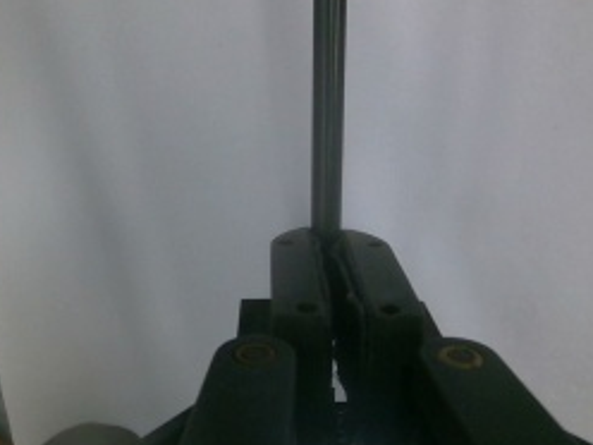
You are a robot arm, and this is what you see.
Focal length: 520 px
| depth reading for point 237,362 | 7 cm |
| distance point 161,336 to point 161,106 | 7 cm |
| measured depth of point 587,132 | 14 cm |
| point 161,106 observed depth | 16 cm |
| measured depth of point 161,336 | 16 cm |
| point 522,293 distance from point 587,132 | 5 cm |
| depth at point 567,3 | 14 cm |
| distance camera to point 522,293 | 15 cm |
